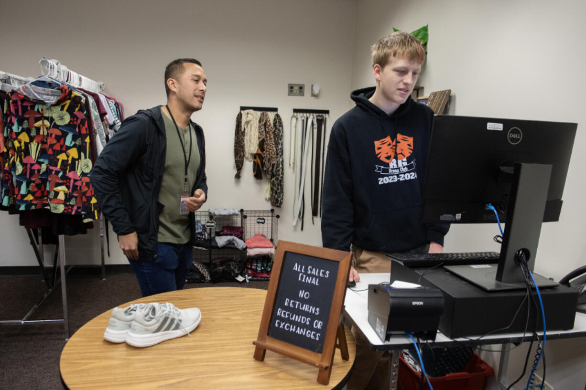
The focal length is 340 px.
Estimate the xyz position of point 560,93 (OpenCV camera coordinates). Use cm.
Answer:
(127, -48, 163)

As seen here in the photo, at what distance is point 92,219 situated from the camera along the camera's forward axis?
2443 mm

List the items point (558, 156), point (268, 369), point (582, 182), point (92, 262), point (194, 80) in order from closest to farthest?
point (268, 369) < point (558, 156) < point (582, 182) < point (194, 80) < point (92, 262)

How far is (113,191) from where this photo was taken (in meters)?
1.59

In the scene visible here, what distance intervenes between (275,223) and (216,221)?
725 mm

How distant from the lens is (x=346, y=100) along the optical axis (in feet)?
14.1

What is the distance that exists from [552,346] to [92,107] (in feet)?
10.8

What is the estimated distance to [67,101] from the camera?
2346 mm

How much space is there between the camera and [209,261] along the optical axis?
3.94m

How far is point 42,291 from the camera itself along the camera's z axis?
131 inches

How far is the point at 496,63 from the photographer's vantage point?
201 cm

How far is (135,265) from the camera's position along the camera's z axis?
171 cm

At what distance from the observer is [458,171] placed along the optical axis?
1.08 metres

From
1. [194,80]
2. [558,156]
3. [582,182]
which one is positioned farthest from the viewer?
[194,80]

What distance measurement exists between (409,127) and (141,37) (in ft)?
11.3

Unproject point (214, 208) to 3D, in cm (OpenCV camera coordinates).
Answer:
(-94, 16, 409)

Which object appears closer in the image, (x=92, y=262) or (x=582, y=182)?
(x=582, y=182)

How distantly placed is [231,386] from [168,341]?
1.00 ft

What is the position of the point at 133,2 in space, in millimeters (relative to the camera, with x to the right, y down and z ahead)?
(-1729, -2089, 3732)

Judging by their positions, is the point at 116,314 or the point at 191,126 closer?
the point at 116,314

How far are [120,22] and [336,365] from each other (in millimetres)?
4158

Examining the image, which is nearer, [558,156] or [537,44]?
[558,156]

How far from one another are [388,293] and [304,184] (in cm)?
346
